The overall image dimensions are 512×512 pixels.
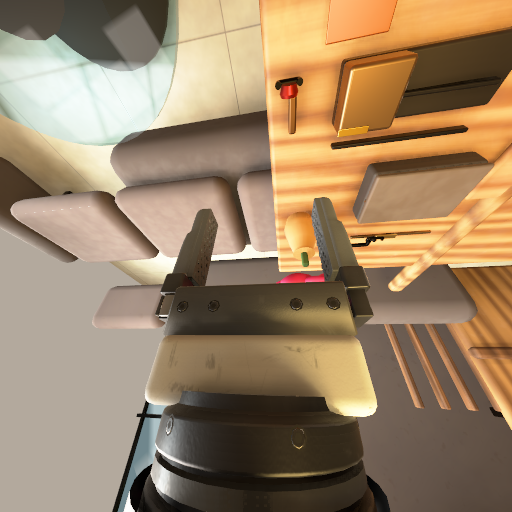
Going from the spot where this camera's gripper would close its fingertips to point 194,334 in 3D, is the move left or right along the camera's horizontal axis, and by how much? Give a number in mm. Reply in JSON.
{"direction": "left", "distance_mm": 26}

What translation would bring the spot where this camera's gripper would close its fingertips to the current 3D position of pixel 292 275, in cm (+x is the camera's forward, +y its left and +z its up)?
(26.0, -7.4, -7.3)

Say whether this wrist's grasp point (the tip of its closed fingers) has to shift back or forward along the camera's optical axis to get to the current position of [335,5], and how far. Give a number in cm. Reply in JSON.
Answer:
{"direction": "forward", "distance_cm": 12.0}

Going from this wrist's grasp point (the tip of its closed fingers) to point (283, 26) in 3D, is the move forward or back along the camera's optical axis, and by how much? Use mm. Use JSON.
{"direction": "forward", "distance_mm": 138}

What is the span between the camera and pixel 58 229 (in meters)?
0.966

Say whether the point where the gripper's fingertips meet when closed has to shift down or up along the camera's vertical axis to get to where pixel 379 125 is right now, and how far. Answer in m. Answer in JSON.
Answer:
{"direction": "up", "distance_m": 0.194}

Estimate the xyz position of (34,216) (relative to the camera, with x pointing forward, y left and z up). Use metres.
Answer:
(0.898, 1.109, 0.198)

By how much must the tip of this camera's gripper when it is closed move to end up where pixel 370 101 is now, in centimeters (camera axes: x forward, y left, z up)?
(15.7, -17.7, 21.4)

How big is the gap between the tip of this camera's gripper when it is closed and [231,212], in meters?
0.771

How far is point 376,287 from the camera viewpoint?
1068 mm

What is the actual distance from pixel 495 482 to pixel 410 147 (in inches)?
106.97

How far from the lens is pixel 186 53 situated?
2.668ft

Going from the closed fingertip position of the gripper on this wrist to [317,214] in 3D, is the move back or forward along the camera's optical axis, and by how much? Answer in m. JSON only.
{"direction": "back", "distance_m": 0.019}

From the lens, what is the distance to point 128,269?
7.873ft

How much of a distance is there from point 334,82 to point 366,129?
0.324 feet

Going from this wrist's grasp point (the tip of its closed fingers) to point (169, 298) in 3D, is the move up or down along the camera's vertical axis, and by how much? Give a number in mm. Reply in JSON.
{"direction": "down", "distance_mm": 51}

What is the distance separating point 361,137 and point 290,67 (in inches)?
7.66

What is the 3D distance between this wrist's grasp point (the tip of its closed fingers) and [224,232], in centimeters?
84.4

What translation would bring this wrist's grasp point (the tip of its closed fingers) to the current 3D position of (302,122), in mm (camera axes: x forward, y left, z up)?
(234, -89, 238)

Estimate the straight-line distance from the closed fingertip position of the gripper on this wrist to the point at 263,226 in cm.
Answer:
78.7
